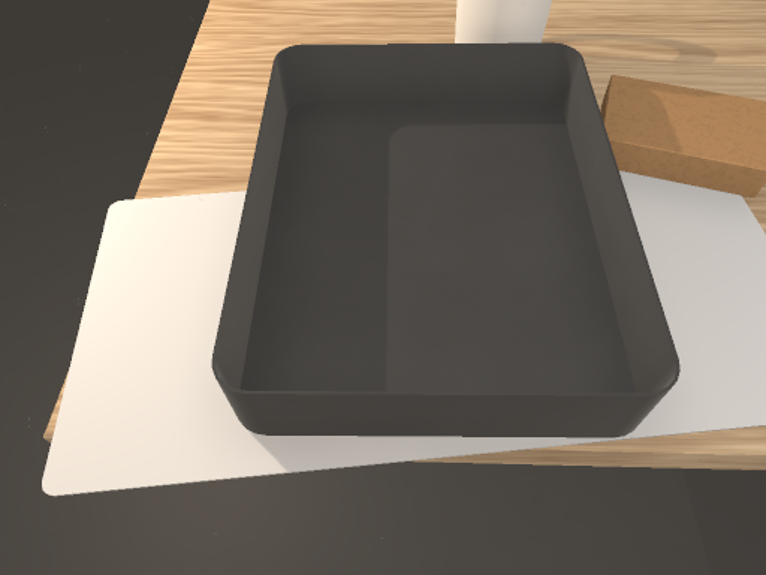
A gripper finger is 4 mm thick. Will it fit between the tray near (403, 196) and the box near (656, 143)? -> Yes
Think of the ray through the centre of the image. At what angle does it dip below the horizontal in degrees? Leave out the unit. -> 55
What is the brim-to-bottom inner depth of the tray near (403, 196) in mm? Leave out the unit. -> 52
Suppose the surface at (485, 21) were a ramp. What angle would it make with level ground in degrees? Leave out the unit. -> 89
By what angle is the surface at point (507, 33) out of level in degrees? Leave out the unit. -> 88
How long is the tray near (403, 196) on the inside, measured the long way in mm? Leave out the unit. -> 292
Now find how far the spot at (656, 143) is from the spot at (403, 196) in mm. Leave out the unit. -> 187
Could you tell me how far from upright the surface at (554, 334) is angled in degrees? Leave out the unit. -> 90
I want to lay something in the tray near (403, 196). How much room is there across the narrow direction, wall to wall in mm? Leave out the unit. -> 230
